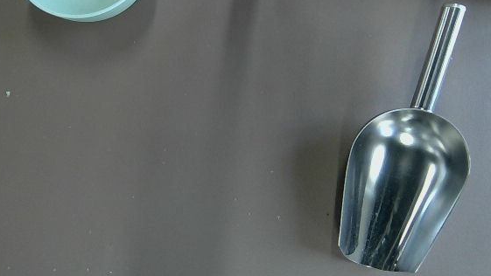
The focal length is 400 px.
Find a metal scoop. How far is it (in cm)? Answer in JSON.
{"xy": [408, 165], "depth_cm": 35.4}
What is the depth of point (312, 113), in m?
0.390
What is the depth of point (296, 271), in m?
0.372
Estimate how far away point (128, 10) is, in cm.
42.0
